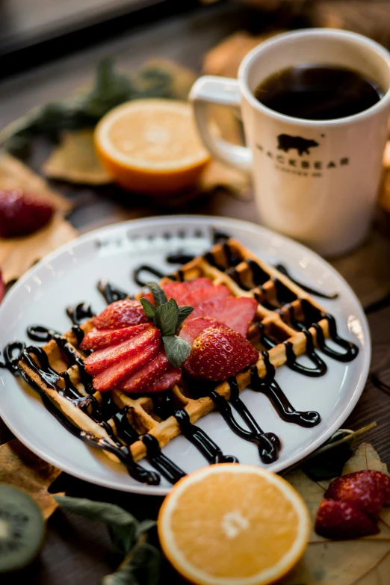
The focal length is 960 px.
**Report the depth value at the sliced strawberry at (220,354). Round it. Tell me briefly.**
Close to 0.50 meters.

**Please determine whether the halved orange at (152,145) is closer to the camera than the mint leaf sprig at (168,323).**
No.

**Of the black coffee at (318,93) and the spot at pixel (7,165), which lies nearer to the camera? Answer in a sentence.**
I'd say the black coffee at (318,93).

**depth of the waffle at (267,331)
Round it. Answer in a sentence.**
It's 0.55 meters away.

